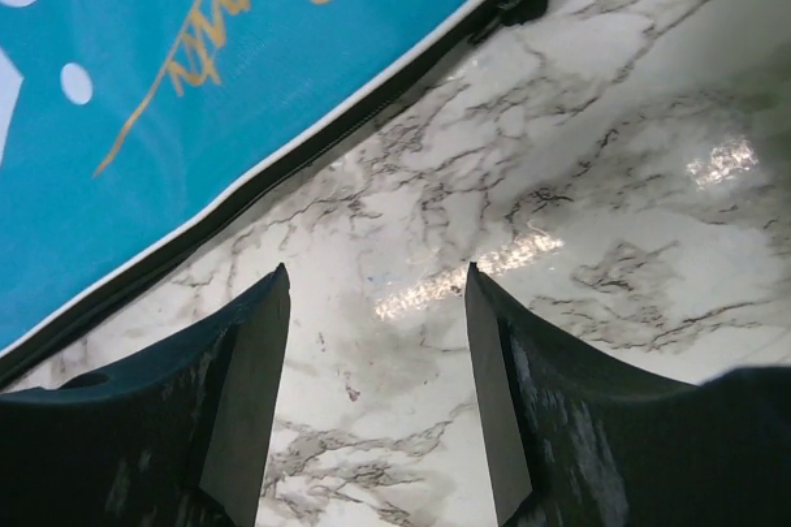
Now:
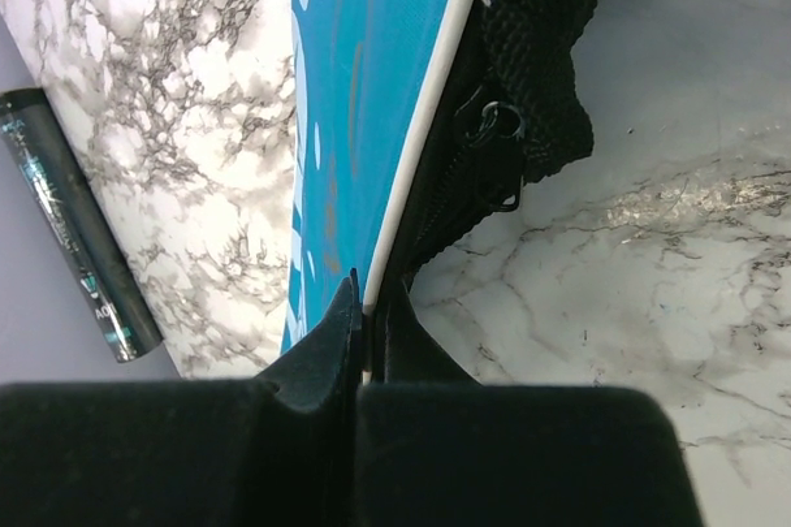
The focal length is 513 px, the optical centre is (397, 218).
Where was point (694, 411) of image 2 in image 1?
[435, 384]
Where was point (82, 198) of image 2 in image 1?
out of view
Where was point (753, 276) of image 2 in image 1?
[426, 217]
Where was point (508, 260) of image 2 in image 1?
[230, 281]
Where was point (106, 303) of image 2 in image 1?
out of view
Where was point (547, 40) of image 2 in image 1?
moved
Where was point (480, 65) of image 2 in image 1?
moved
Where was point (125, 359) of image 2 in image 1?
out of view
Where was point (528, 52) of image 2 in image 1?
moved
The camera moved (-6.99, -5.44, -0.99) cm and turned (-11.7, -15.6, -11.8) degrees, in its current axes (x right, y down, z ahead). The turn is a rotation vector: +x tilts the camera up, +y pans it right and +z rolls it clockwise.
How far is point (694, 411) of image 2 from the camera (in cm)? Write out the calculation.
Match in image 1: (435, 384)
Lens distortion: small
With the camera's turn undone = (435, 384) rotated by (11.7, 15.6, 11.8) degrees = (551, 298)
Shift in x = 551 - 694 = -143 px
Pixels from centre = 551 - 397 = 154 px
Depth = (focal length * move right - pixels from centre * move ahead) / shift = (513 * (-6.99) - 154 * (-0.99)) / (-143) = (-3585.87 - (-152.46)) / (-143) = -3433.41 / (-143) = 24.0 cm
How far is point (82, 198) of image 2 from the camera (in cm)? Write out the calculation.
Match in image 1: out of view, so can't triangulate
Depth ≈ 69.9 cm
